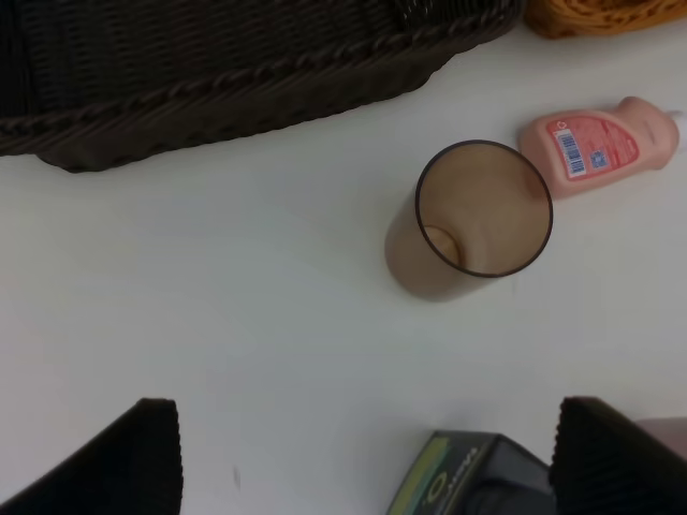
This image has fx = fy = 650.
The distance between the lens and pixel x=629, y=222 is 0.44 m.
Pixel x=513, y=161 is at a depth of 0.32 m.
Comparing pixel x=129, y=403 and pixel x=560, y=241, the smaller distance from the camera belongs to pixel x=129, y=403.
Seen from the camera, pixel x=119, y=17 lies at a depth of 0.40 m.
The depth of pixel x=419, y=401 is 0.38 m.
Along the camera's viewing axis, pixel x=611, y=274 is 0.43 m out.
The straight-line distance between pixel x=129, y=403 and pixel x=419, y=401 is 0.16 m.
The 3D distance between pixel x=611, y=274 and pixel x=560, y=241 comes to 0.04 m.
